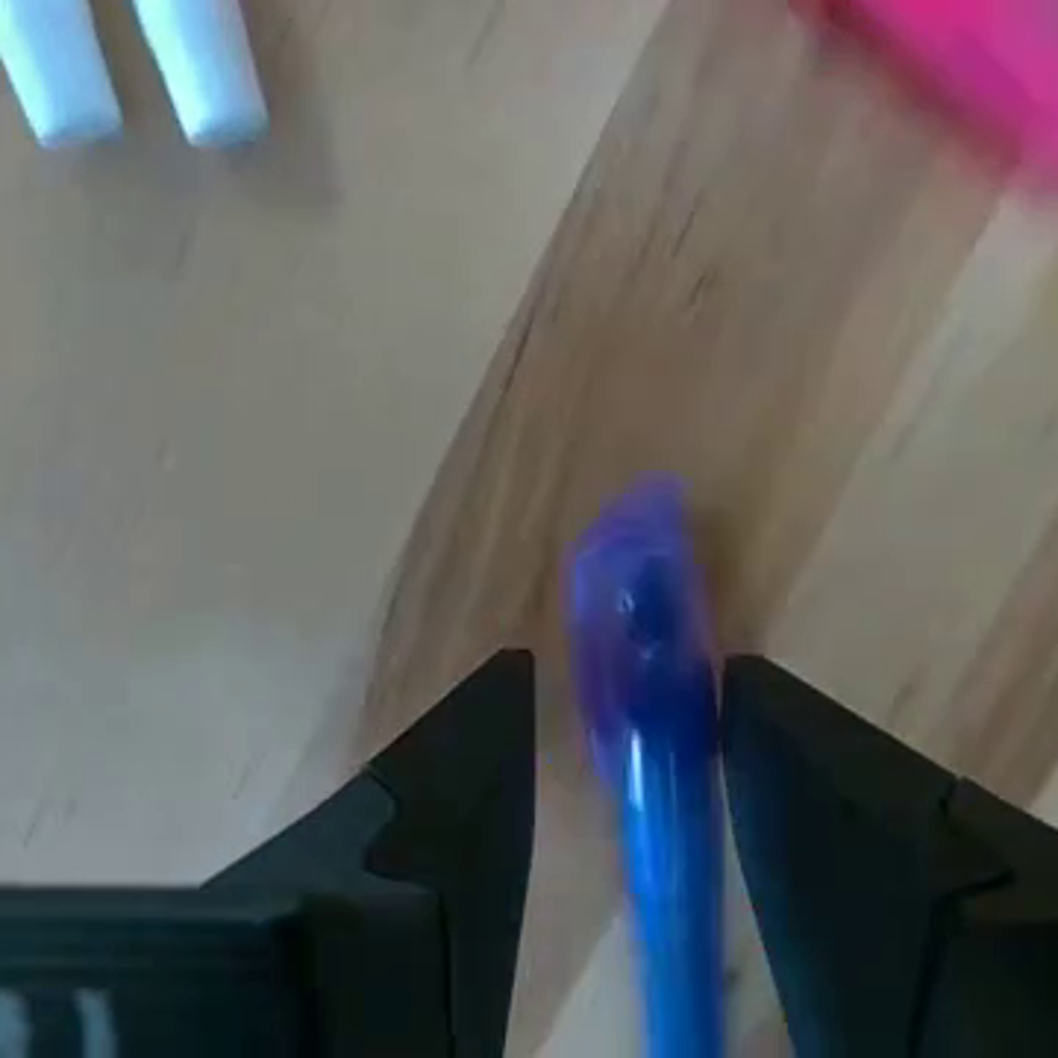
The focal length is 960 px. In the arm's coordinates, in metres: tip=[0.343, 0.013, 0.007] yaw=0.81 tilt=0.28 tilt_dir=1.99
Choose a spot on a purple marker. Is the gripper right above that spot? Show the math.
Purple marker: at (639, 706)
Spot straight below the gripper: (647, 705)
Gap right in the image ≈ -0.002 m
Gap up in the image ≈ 0.001 m
Image right, in the arm's axes = (cos(yaw), sin(yaw)) = (cos(0.81), sin(0.81)) = (0.689, 0.724)
Image up, in the arm's axes = (-sin(yaw), cos(yaw)) = (-0.724, 0.689)
Move = gap right * image right + gap up * image up = -0.002 * (0.689, 0.724) + 0.001 * (-0.724, 0.689) = (-0.002, -0.001) m
Goal = tip + move = (0.343, 0.013) + (-0.002, -0.001) = (0.341, 0.012) m
Length of the move = sqrt((-0.002)^2 + (-0.001)^2) = 0.002 m
Lined up (within 0.02 m)? 0.002 < 0.02, so yes
